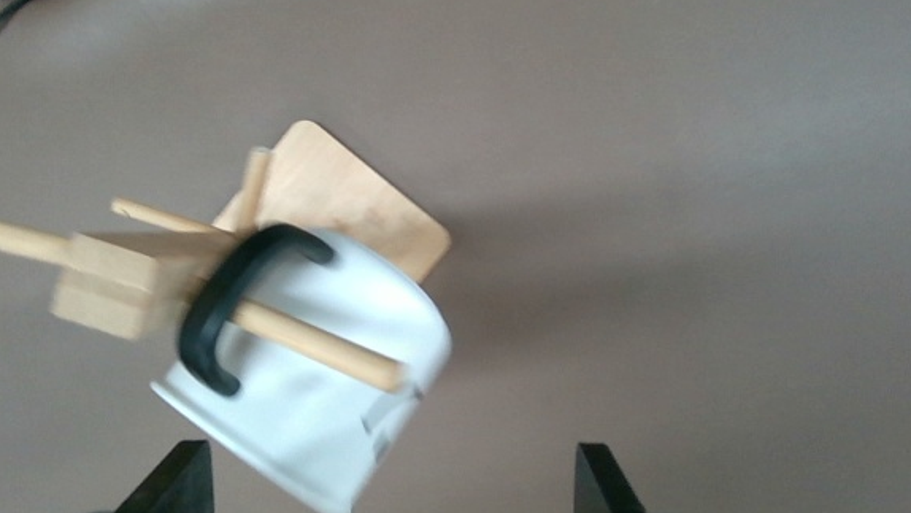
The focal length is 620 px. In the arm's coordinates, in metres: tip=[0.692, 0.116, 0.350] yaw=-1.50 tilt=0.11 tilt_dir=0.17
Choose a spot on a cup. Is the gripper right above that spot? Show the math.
Cup: at (319, 380)
Spot straight below the gripper: (408, 414)
Error right in the image ~ -0.030 m
Error up in the image ~ 0.015 m
Image right, in the arm's axes = (cos(yaw), sin(yaw)) = (cos(-1.50), sin(-1.50)) = (0.071, -0.997)
Image up, in the arm's axes = (-sin(yaw), cos(yaw)) = (0.997, 0.071)
Move = error right * image right + error up * image up = -0.030 * (0.071, -0.997) + 0.015 * (0.997, 0.071) = (0.013, 0.031) m
Target = tip + move = (0.692, 0.116) + (0.013, 0.031) = (0.705, 0.147) m
Length of the move = sqrt(0.013**2 + 0.031**2) = 0.034 m
Lined up (within 0.02 m)? 0.034 >= 0.02, so no
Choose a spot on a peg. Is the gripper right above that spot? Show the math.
Peg: at (326, 350)
Spot straight below the gripper: (408, 414)
Error right in the image ~ -0.022 m
Error up in the image ~ 0.031 m
Image right, in the arm's axes = (cos(yaw), sin(yaw)) = (cos(-1.50), sin(-1.50)) = (0.071, -0.997)
Image up, in the arm's axes = (-sin(yaw), cos(yaw)) = (0.997, 0.071)
Move = error right * image right + error up * image up = -0.022 * (0.071, -0.997) + 0.031 * (0.997, 0.071) = (0.029, 0.024) m
Target = tip + move = (0.692, 0.116) + (0.029, 0.024) = (0.721, 0.140) m
Length of the move = sqrt(0.029**2 + 0.024**2) = 0.038 m
Lined up (within 0.02 m)? 0.038 >= 0.02, so no
